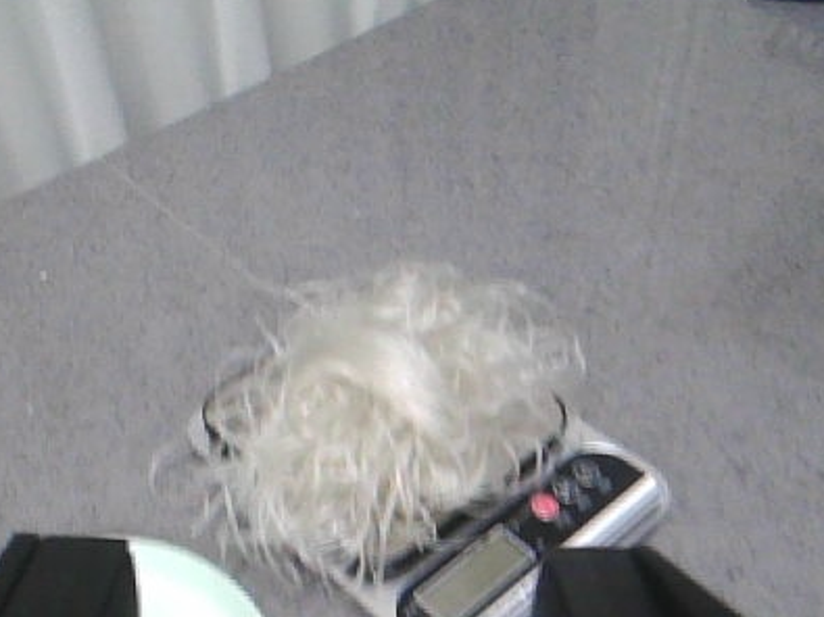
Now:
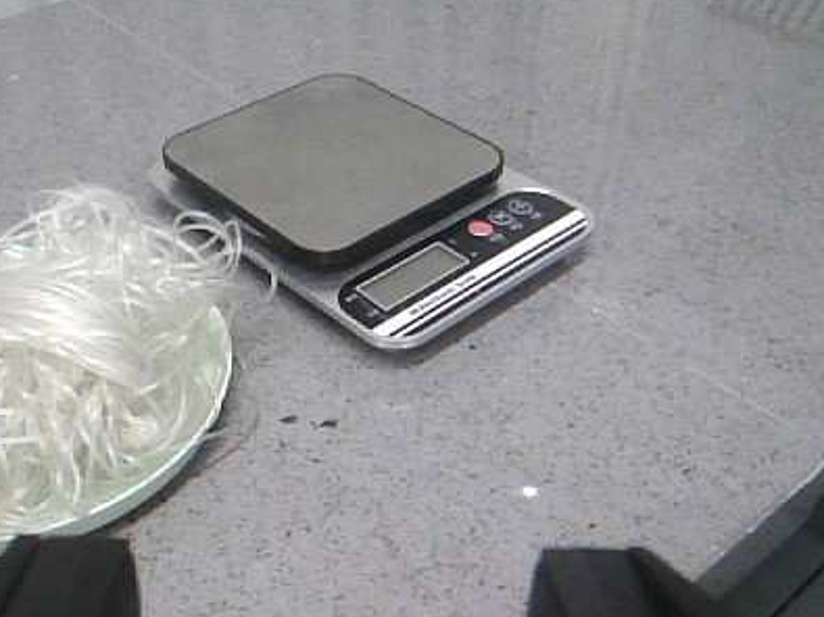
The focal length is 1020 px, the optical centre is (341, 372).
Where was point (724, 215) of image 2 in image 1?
[809, 458]
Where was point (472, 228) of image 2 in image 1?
[536, 505]
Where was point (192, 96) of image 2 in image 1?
[230, 295]
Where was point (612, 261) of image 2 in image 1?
[688, 528]
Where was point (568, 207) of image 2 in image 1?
[639, 472]
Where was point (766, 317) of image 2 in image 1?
out of view
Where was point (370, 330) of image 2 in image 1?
out of view
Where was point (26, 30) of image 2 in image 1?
[54, 206]
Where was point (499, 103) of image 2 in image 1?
[554, 296]
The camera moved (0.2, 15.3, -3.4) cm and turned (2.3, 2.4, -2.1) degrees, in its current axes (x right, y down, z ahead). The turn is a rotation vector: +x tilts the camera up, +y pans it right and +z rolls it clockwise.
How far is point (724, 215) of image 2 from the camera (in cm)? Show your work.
In image 1: (809, 458)
Lens distortion: small
Without the rotation = (809, 458) rotated by (-2.3, -2.4, 2.1) degrees = (756, 514)
Disparity in y = 514 - 215 = 299 px
Pixels from centre = 514 - 372 = 142 px
Depth = (focal length * move down - pixels from centre * move ahead) / disparity = (1020 * 15.3 - 142 * (-3.4)) / 299 = (15606 - (-482.8)) / 299 = 16088.8 / 299 = 53.8 cm
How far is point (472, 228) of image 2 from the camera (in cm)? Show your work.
In image 1: (536, 505)
Lens distortion: small
Without the rotation = (536, 505) rotated by (-2.3, -2.4, 2.1) degrees = (487, 552)
Disparity in y = 552 - 228 = 324 px
Pixels from centre = 552 - 372 = 180 px
Depth = (focal length * move down - pixels from centre * move ahead) / disparity = (1020 * 15.3 - 180 * (-3.4)) / 324 = (15606 - (-612)) / 324 = 16218 / 324 = 50.1 cm
